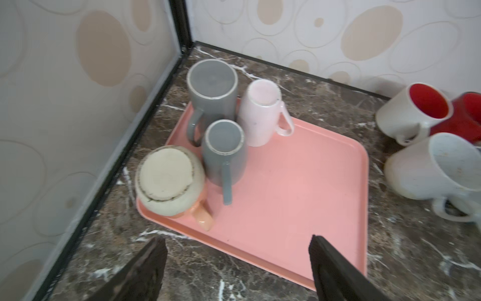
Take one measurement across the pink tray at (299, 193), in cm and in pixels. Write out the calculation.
True size: about 27.3 cm
Edges: (242, 259), (301, 120)
Apparent size = sqrt((301 - 242)^2 + (259 - 120)^2) = 151 px
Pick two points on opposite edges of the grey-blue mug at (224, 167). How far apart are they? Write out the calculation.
True size: about 11.8 cm
Edges: (224, 119), (224, 204)
Apparent size = 204 - 119 = 85 px
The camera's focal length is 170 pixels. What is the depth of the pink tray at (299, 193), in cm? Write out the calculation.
Depth = focal length * true size / apparent size = 170 * 27.3 / 151 = 30.7 cm
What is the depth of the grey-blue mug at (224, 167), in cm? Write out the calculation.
Depth = focal length * true size / apparent size = 170 * 11.8 / 85 = 23.6 cm
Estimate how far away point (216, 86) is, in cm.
24.9
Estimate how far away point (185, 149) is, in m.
0.227
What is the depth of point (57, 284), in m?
0.235
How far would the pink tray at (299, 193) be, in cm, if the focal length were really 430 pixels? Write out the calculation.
Depth = focal length * true size / apparent size = 430 * 27.3 / 151 = 77.7 cm
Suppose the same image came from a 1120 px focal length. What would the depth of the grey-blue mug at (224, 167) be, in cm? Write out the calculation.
Depth = focal length * true size / apparent size = 1120 * 11.8 / 85 = 155.5 cm
